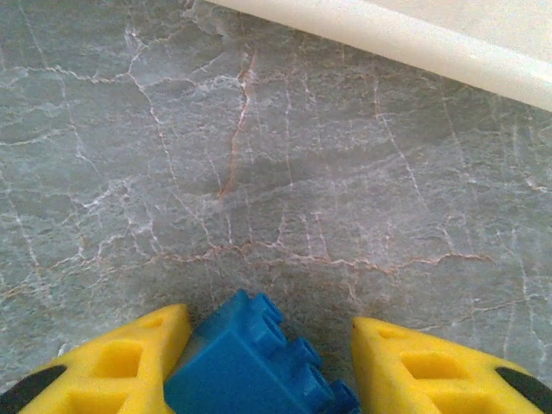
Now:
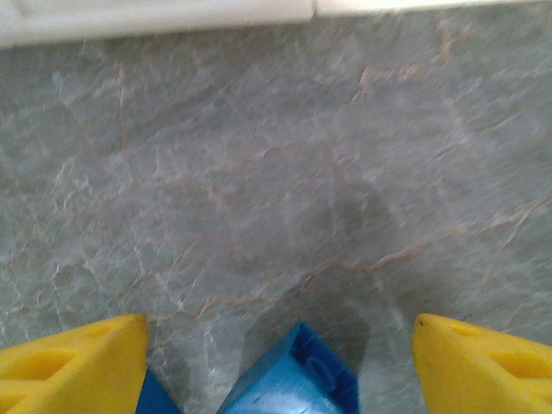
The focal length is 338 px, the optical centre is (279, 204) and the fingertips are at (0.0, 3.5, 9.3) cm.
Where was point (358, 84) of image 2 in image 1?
out of view
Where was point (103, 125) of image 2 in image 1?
[199, 144]
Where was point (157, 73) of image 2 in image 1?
[311, 96]
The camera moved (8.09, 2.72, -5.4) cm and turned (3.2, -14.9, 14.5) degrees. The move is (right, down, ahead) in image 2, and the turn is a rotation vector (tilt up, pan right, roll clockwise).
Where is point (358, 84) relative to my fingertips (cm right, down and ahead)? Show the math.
In image 1: out of view, so can't triangulate
Depth ≈ 13.1 cm
Right of the camera = (x - centre x) · depth / focal length = (358 - 279) · 13.1 / 338 = 3.1 cm
Down from the camera = (y - centre y) · depth / focal length = (84 - 204) · 13.1 / 338 = -4.7 cm
Offset = (right, down, depth) - fingertips = (3.1, -4.7, 13.1) - (0.0, 3.5, 9.3) = (3.1, -8.2, 3.8) cm
Between the fingers? no
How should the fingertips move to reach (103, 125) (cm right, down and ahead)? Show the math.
In image 1: (199, 144)
Lens distortion: small
Without the rotation = (199, 144) rotated by (-3.2, 14.9, -14.5) degrees = (278, 175)
Disparity in x = 278 - 103 = 175 px
Pixels from centre = 278 - 279 = -1 px
Depth = (focal length · move right - pixels from centre · move ahead) / disparity = (338 · 8.09 - (-1) · (-5.4)) / 175 = (2734.42 - 5.4) / 175 = 2729.02 / 175 = 15.6 cm
Right of the camera = (x - centre x) · depth / focal length = (103 - 279) · 15.6 / 338 = -8.1 cm
Down from the camera = (y - centre y) · depth / focal length = (125 - 204) · 15.6 / 338 = -3.6 cm
Offset = (right, down, depth) - fingertips = (-8.1, -3.6, 15.6) - (0.0, 3.5, 9.3) = (-8.1, -7.1, 6.3) cm
Between the fingers? no
